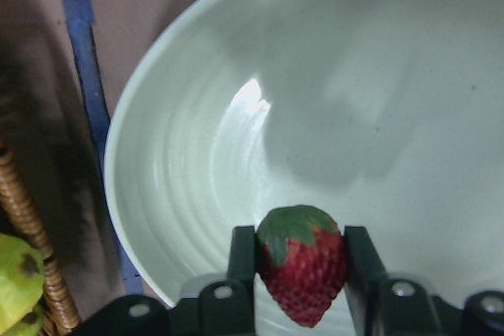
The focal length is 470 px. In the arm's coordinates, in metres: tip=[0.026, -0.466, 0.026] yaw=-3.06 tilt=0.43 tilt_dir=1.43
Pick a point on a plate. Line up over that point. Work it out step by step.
Plate: at (381, 76)
Where the gripper would land: (301, 251)
Error right in the picture ≈ 0.022 m
Error up in the picture ≈ 0.056 m
Picture right, in the arm's axes = (cos(yaw), sin(yaw)) = (cos(-3.06), sin(-3.06)) = (-0.997, -0.082)
Picture up, in the arm's axes = (-sin(yaw), cos(yaw)) = (0.082, -0.997)
Move = error right · picture right + error up · picture up = 0.022 · (-0.997, -0.082) + 0.056 · (0.082, -0.997) = (-0.017, -0.058) m
Goal = tip + move = (0.026, -0.466) + (-0.017, -0.058) = (0.009, -0.524) m
Distance to move = √((-0.017)² + (-0.058)²) = 0.060 m
Lined up to begin with (within 0.02 m)? 0.060 ≥ 0.02, so no
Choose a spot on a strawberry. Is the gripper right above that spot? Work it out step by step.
Strawberry: at (303, 265)
Where the gripper would land: (301, 251)
Error right in the picture ≈ 0.001 m
Error up in the picture ≈ 0.016 m (measured parallel to the ground, though from here the point appears below the landing spot)
Picture right, in the arm's axes = (cos(yaw), sin(yaw)) = (cos(-3.06), sin(-3.06)) = (-0.997, -0.082)
Picture up, in the arm's axes = (-sin(yaw), cos(yaw)) = (0.082, -0.997)
Move = error right · picture right + error up · picture up = 0.001 · (-0.997, -0.082) + 0.016 · (0.082, -0.997) = (0.000, -0.016) m
Goal = tip + move = (0.026, -0.466) + (0.000, -0.016) = (0.026, -0.482) m
Distance to move = √(0.000² + (-0.016)²) = 0.016 m
Lined up (within 0.02 m)? 0.016 < 0.02, so yes
